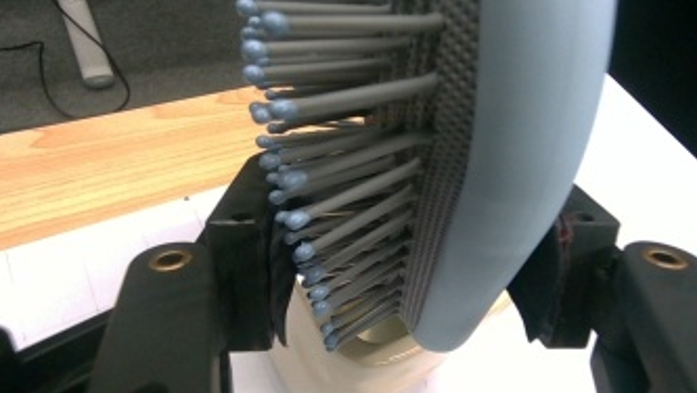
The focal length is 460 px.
- Is the separation between the cup located at x=346, y=387 and the camera under 200 millimeters?
(a) No
(b) Yes
- (b) Yes
- Of the two, the surface at x=135, y=210 and the hairbrush located at x=522, y=120, which is closest to the camera?
(a) the surface at x=135, y=210
(b) the hairbrush located at x=522, y=120
- (b) the hairbrush located at x=522, y=120
- Range to the surface at x=649, y=191?
(a) 213 millimeters
(b) 350 millimeters
- (b) 350 millimeters
- What is the Euclidean distance between the cup located at x=346, y=387 and the surface at x=451, y=335?
(a) 32 millimeters
(b) 65 millimeters
(c) 16 millimeters
(d) 132 millimeters
- (b) 65 millimeters
- How far are the surface at x=189, y=224 and the hairbrush located at x=522, y=120 from each other?
(a) 52 millimeters
(b) 109 millimeters
(c) 492 millimeters
(d) 232 millimeters
- (d) 232 millimeters
- How far back from the lens is the surface at x=189, y=224?
(a) 129 millimeters
(b) 261 millimeters
- (b) 261 millimeters
- Camera distance of the surface at x=541, y=174?
(a) 65 millimeters
(b) 191 millimeters
(c) 38 millimeters
(d) 112 millimeters
- (a) 65 millimeters
- Along the viewing direction, how far away is the surface at x=660, y=226?
(a) 77 millimeters
(b) 680 millimeters
(c) 159 millimeters
(d) 328 millimeters
- (d) 328 millimeters
